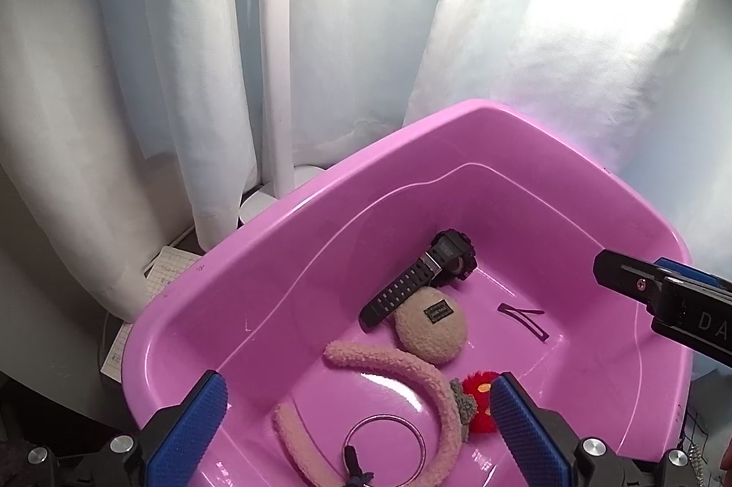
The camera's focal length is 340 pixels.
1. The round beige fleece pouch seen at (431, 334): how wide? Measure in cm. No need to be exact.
About 7 cm.
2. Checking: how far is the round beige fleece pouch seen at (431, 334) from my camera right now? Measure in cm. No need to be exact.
30 cm.
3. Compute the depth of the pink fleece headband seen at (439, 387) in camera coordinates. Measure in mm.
Estimated at 277 mm.
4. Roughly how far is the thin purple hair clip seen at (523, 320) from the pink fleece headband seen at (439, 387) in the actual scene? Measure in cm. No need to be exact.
Just about 14 cm.
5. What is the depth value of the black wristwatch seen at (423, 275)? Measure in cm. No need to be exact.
Estimated at 32 cm.
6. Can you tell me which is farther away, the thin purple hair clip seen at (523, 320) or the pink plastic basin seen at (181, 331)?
The thin purple hair clip is farther.
